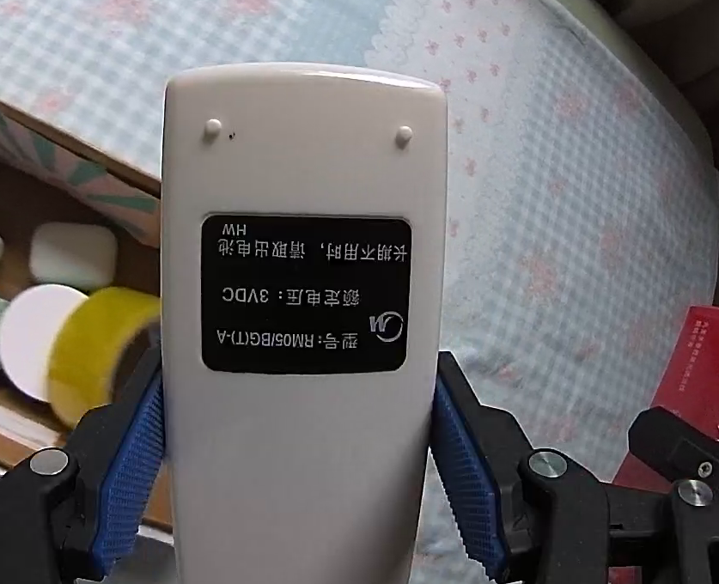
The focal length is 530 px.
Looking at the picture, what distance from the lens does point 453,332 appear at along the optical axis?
1.422 feet

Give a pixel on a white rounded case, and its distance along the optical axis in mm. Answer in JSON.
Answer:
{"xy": [73, 254], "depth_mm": 313}

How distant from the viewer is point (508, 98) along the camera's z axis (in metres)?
0.470

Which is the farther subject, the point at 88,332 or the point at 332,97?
the point at 88,332

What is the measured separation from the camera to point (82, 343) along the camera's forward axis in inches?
9.83

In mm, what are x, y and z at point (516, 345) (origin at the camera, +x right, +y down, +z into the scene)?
(140, 48, 452)

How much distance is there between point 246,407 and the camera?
0.322 ft

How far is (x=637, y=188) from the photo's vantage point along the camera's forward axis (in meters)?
0.530

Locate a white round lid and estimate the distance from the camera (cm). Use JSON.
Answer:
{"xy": [39, 334], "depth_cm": 26.1}

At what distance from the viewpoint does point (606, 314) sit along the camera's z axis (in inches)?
19.21

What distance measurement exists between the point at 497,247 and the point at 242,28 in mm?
282

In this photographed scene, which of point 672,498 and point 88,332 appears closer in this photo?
point 672,498

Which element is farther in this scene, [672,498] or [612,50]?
[612,50]

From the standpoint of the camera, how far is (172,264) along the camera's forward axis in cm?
9.4

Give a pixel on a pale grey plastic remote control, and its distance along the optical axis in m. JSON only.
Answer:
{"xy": [305, 355], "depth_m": 0.099}

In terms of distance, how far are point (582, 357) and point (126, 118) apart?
44.7cm

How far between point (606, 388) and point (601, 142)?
10.12 inches

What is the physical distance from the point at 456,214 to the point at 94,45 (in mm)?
324

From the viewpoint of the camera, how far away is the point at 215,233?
0.094m

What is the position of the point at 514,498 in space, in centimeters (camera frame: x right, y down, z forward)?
(2.6, 3.3, 7.8)
